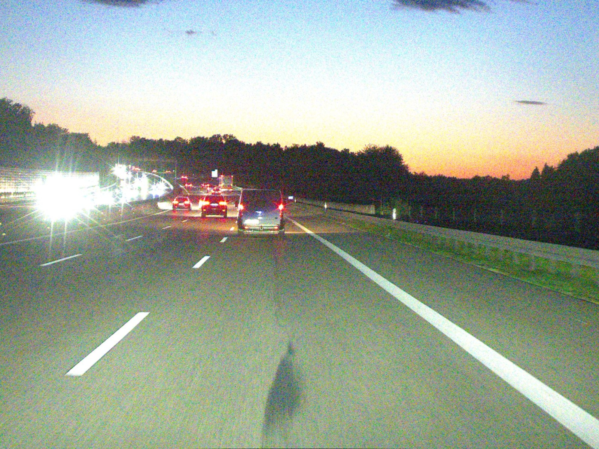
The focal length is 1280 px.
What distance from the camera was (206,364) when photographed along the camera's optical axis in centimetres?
1213

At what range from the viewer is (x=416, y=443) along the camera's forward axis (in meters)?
8.23

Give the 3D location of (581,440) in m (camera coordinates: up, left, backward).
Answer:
(-1.40, -1.84, -8.37)

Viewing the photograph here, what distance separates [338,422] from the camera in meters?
9.06

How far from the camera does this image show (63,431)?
8459 mm

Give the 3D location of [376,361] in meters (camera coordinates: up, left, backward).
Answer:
(-1.32, -0.74, -12.43)

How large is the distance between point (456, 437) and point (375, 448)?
75 cm

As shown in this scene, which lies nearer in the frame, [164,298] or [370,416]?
[370,416]

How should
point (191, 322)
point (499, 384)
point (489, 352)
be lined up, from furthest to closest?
point (191, 322), point (489, 352), point (499, 384)

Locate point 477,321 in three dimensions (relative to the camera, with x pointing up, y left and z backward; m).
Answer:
(-1.27, -2.33, -16.78)

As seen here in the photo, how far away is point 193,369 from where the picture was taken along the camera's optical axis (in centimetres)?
1182

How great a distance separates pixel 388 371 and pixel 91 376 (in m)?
2.66

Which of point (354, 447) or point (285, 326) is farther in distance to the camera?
point (285, 326)

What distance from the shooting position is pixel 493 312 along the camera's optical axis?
1822 centimetres

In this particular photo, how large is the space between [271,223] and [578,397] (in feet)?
135

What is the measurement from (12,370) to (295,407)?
3172 mm

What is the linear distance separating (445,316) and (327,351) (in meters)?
4.76

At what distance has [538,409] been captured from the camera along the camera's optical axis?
31.8ft

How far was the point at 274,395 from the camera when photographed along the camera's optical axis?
10142 mm

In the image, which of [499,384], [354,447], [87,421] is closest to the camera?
[354,447]

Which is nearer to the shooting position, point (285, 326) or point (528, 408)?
point (528, 408)

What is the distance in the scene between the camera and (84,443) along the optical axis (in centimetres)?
813

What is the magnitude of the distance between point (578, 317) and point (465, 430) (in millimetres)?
9234
